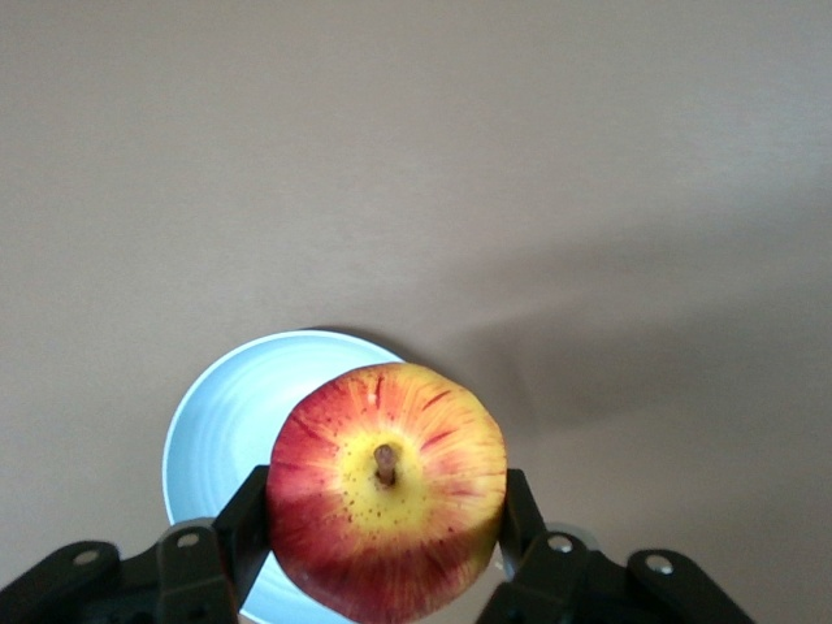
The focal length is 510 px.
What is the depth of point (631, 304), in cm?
30.4
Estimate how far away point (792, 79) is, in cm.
28.4
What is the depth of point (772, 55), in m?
0.28
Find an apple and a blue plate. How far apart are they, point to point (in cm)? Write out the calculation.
Apple: at (385, 486), depth ≈ 12.5 cm
Blue plate: at (229, 419), depth ≈ 32.8 cm
Gap in the image plane ≈ 11.8 cm
Depth gap = 32.8 − 12.5 = 20.3 cm
Total distance = √(gap in the image plane² + depth gap²) = √(11.8² + 20.3²) = 23.5 cm
